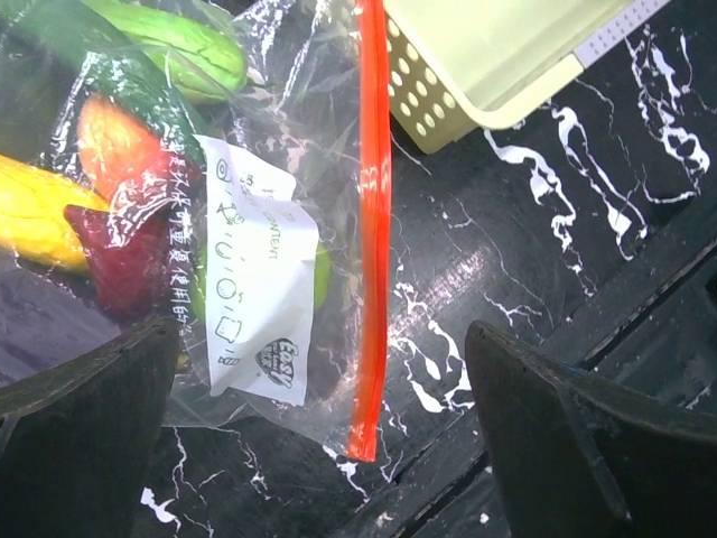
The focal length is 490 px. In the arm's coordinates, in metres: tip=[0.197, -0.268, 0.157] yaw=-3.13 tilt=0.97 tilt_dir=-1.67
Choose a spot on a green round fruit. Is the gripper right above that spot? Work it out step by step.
Green round fruit: at (324, 266)
Where the gripper would land: (298, 326)
Gap right in the image ~ 0.008 m
Gap up in the image ~ 0.025 m
Image right, in the arm's axes = (cos(yaw), sin(yaw)) = (cos(-3.13), sin(-3.13)) = (-1.000, -0.012)
Image up, in the arm's axes = (-sin(yaw), cos(yaw)) = (0.012, -1.000)
Move = gap right * image right + gap up * image up = 0.008 * (-1.000, -0.012) + 0.025 * (0.012, -1.000) = (-0.008, -0.025) m
Target = tip + move = (0.197, -0.268) + (-0.008, -0.025) = (0.189, -0.293) m
Length of the move = sqrt((-0.008)**2 + (-0.025)**2) = 0.026 m
Lined up (within 0.02 m)? 0.026 >= 0.02, so no
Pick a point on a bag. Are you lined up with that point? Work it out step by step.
Bag: at (127, 154)
Where the gripper would land: (298, 326)
Gap right in the image ~ -0.079 m
Gap up in the image ~ 0.078 m
Image right, in the arm's axes = (cos(yaw), sin(yaw)) = (cos(-3.13), sin(-3.13)) = (-1.000, -0.012)
Image up, in the arm's axes = (-sin(yaw), cos(yaw)) = (0.012, -1.000)
Move = gap right * image right + gap up * image up = -0.079 * (-1.000, -0.012) + 0.078 * (0.012, -1.000) = (0.080, -0.077) m
Target = tip + move = (0.197, -0.268) + (0.080, -0.077) = (0.277, -0.345) m
Length of the move = sqrt(0.080**2 + (-0.077)**2) = 0.111 m
Lined up (within 0.02 m)? 0.111 >= 0.02, so no
